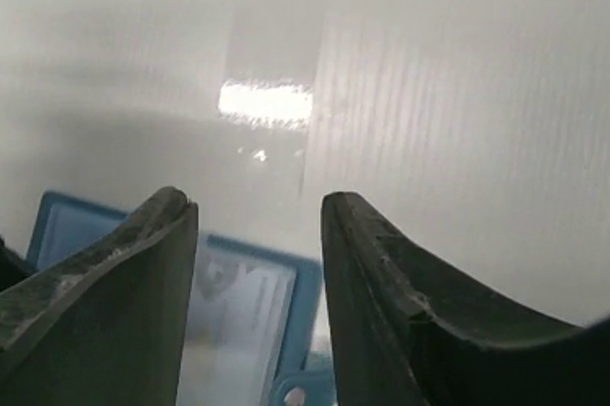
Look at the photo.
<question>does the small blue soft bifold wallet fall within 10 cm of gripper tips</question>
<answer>No</answer>
